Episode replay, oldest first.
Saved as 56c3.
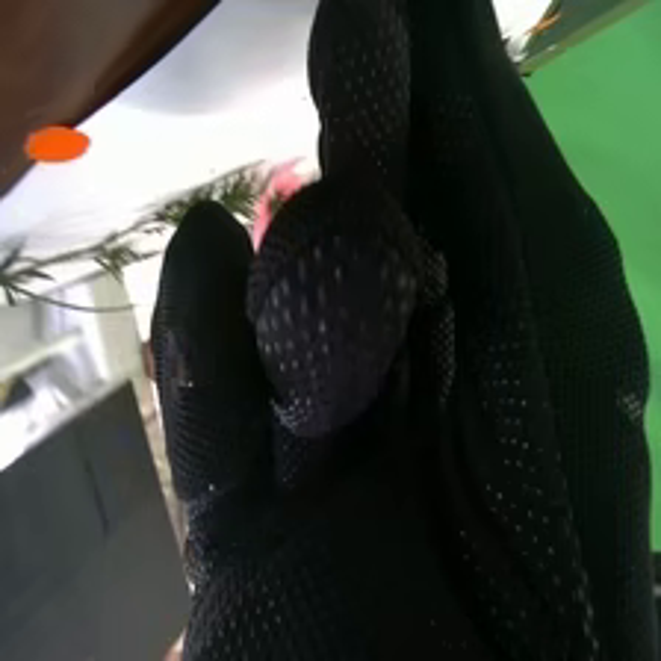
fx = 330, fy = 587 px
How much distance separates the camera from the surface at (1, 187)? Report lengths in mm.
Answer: 96 mm
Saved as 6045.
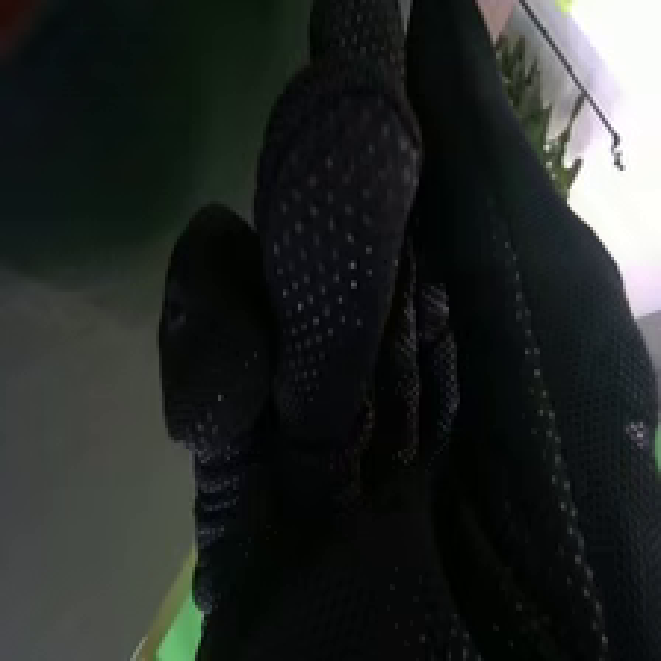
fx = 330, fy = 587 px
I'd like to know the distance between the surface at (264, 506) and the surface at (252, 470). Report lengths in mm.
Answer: 5 mm
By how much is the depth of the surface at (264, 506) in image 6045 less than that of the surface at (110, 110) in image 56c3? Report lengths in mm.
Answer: 23 mm
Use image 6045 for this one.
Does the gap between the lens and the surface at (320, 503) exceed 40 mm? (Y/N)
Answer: Y
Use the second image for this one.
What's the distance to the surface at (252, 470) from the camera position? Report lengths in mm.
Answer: 70 mm
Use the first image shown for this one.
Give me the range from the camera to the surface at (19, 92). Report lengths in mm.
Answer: 73 mm
